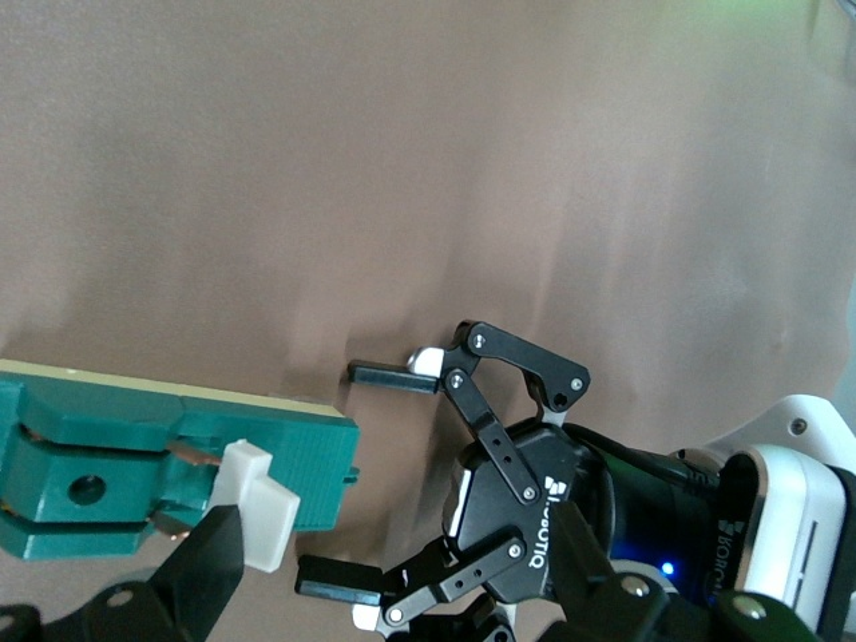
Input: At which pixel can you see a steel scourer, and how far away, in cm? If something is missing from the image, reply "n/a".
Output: n/a
